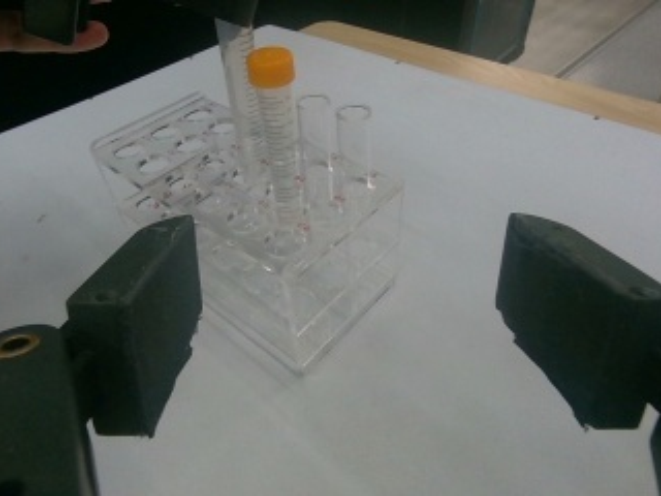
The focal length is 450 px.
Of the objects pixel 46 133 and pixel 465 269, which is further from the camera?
pixel 46 133

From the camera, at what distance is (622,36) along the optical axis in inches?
89.79

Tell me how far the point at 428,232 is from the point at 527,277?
19.8 centimetres

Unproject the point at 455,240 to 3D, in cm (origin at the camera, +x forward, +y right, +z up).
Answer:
(28.3, 7.8, 0.4)

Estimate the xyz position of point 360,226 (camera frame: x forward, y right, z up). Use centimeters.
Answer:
(19.5, 1.3, 0.9)

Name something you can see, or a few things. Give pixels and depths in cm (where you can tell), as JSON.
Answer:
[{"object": "clear rack", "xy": [294, 257]}, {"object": "orange-capped tube", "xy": [275, 114], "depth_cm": 20.9}]

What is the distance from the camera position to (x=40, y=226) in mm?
307

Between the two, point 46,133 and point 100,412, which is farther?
point 46,133

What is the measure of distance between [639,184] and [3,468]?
373mm

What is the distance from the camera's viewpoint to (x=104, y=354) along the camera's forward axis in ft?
0.226

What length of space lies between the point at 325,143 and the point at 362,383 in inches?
4.55

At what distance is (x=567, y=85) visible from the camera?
0.468m

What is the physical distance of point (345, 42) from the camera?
56.9cm

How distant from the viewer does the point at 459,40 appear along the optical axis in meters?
1.451

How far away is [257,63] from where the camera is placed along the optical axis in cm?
19.4

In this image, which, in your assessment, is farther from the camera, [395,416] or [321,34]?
[321,34]

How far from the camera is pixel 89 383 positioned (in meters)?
0.068

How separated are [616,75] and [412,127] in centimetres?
208.5
